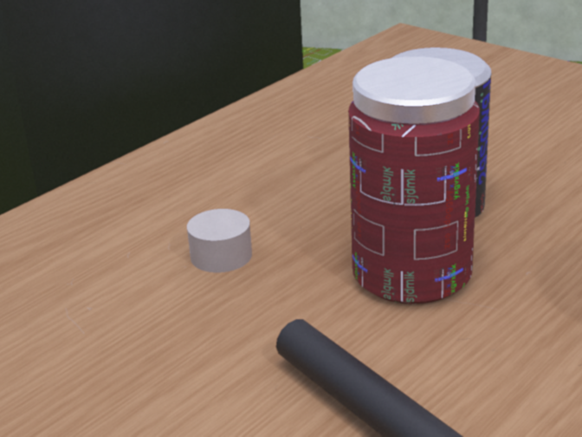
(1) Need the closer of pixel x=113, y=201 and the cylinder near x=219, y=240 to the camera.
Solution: The cylinder near x=219, y=240
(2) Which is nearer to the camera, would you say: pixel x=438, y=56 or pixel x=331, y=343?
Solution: Pixel x=331, y=343
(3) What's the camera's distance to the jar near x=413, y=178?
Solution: 23.5 in
